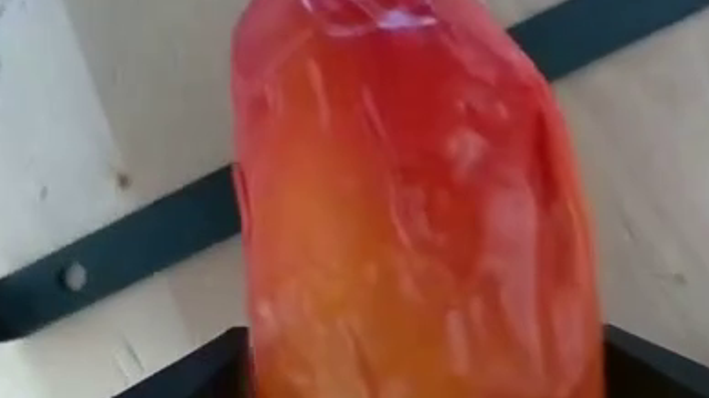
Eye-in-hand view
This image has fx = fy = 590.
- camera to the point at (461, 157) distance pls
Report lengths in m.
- Around 0.083 m.
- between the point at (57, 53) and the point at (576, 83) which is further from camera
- The point at (57, 53).
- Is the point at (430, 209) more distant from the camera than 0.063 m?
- Yes.
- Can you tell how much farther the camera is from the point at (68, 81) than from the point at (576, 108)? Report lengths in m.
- Around 0.024 m.
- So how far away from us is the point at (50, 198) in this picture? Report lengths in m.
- Around 0.150 m.
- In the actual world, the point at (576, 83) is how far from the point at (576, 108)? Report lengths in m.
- Around 0.006 m.
